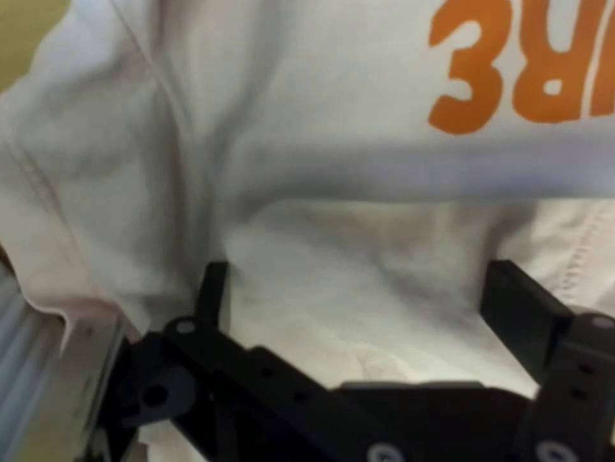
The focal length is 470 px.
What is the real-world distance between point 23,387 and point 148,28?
10.9 centimetres

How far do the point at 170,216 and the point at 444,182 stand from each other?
0.087 m

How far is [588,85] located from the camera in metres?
0.144

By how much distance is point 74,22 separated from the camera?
0.117 m

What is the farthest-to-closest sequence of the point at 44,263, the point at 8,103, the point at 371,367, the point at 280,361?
the point at 371,367 → the point at 44,263 → the point at 8,103 → the point at 280,361

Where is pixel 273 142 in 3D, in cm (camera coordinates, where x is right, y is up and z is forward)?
(-1.0, 2.7, 14.1)

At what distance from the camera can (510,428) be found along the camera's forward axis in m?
0.087

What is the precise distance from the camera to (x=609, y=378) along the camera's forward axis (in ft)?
0.306

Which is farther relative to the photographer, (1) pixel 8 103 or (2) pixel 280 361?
(1) pixel 8 103

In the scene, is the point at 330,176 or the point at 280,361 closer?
the point at 280,361

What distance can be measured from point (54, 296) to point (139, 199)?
0.151ft

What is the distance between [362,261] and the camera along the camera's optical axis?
15.8 cm

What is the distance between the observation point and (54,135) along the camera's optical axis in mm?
126

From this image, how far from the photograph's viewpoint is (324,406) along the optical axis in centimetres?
8.1

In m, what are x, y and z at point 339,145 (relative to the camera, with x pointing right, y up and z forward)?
(0.009, 0.026, 0.143)

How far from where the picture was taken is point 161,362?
0.109 meters

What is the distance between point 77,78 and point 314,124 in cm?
6.6

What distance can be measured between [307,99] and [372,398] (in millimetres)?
85

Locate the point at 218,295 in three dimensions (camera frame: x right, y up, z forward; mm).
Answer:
(-25, -18, 131)

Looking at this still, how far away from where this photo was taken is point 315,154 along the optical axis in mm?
143

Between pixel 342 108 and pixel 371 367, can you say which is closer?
pixel 342 108

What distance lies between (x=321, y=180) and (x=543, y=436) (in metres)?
0.093

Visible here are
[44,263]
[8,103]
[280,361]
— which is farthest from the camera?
[44,263]
